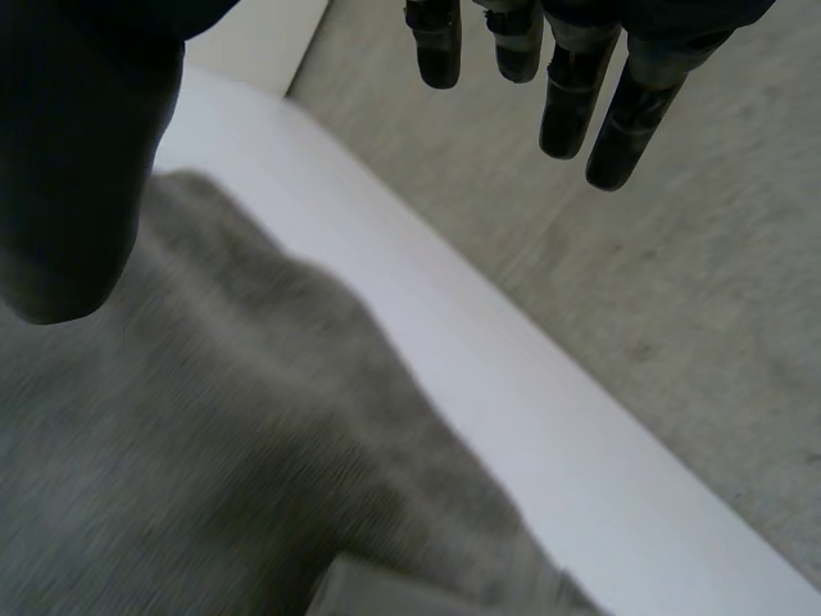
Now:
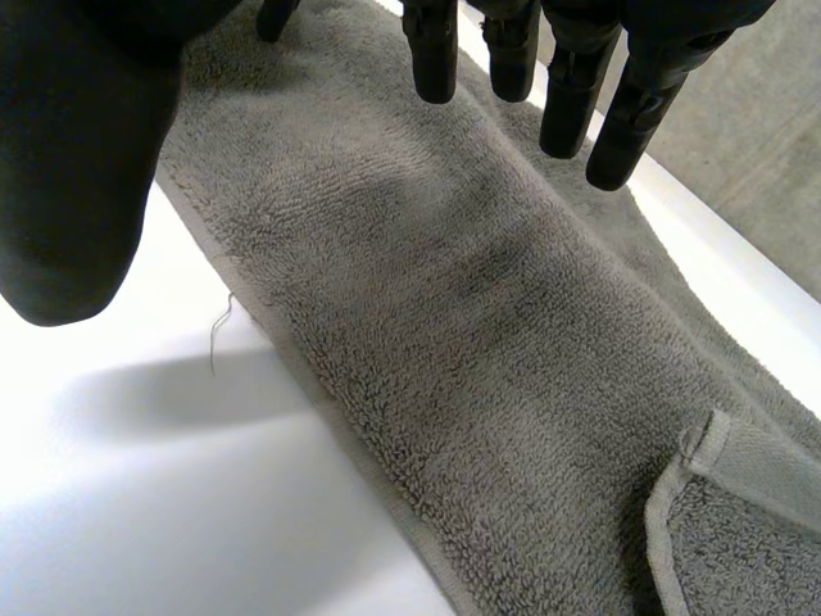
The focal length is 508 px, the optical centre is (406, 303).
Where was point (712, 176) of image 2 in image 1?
[493, 257]
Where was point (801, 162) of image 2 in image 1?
[552, 247]
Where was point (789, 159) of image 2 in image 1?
[544, 245]
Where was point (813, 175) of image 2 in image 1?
[562, 258]
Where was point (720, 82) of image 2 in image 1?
[491, 180]
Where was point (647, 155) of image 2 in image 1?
[441, 238]
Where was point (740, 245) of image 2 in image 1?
[514, 317]
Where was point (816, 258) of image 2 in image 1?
[571, 325]
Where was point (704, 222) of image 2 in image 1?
[482, 300]
